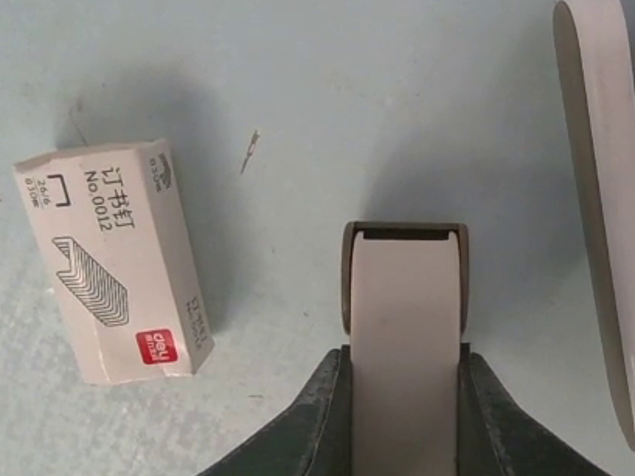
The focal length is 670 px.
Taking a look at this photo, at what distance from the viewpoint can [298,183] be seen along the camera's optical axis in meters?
0.162

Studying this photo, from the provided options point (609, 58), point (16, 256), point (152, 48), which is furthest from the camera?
point (16, 256)

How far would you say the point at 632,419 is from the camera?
138 mm

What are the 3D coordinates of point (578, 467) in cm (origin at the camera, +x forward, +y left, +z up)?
(7.8, -3.3, -2.9)

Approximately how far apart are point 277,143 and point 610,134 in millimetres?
75

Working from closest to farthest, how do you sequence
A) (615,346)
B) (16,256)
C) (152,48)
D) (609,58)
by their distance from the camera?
1. (609,58)
2. (615,346)
3. (152,48)
4. (16,256)

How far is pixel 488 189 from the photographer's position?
0.154m

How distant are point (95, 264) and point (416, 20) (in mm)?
88

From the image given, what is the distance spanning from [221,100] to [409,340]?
0.230ft

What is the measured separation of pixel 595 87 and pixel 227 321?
10.7 centimetres

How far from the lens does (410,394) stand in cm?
12.9

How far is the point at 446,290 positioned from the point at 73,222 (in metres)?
0.082

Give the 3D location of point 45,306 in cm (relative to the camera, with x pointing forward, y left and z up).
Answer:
(18.5, 7.0, -1.8)

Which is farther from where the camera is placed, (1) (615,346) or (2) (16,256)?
(2) (16,256)

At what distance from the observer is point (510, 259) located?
0.158 meters

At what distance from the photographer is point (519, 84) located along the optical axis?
14.5cm

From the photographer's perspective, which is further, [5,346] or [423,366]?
[5,346]

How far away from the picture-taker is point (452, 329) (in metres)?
0.131

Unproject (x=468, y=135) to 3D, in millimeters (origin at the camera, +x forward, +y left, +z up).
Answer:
(151, -34, 23)

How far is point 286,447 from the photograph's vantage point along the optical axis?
9.1cm

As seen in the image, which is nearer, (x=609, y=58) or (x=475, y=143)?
(x=609, y=58)

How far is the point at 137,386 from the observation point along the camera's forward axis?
0.620 ft

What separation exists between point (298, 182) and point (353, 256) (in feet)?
0.102
